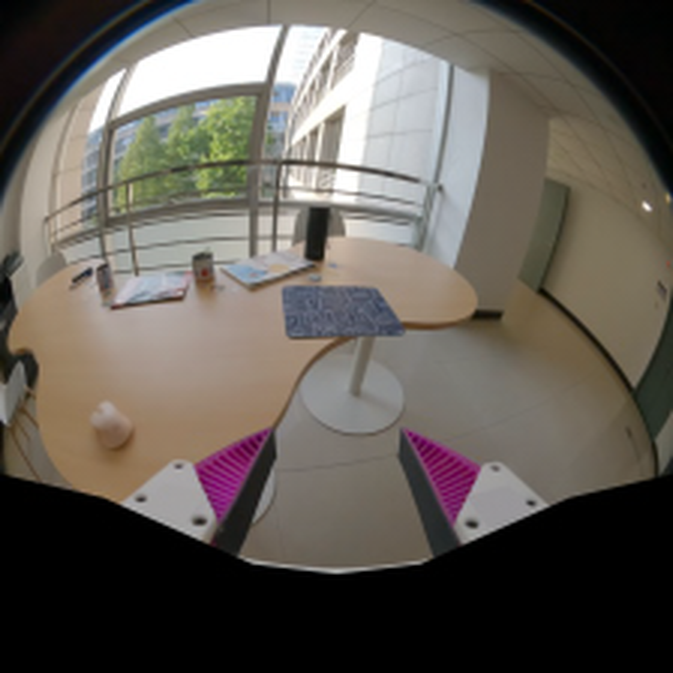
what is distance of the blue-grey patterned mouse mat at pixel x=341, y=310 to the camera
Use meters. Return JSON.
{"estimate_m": 0.71}
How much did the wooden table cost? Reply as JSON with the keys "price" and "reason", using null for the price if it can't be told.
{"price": null, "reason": "The photo doesn't show what the table cost."}
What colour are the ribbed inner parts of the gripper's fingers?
Bright magenta
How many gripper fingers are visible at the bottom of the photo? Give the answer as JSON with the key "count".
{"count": 2}
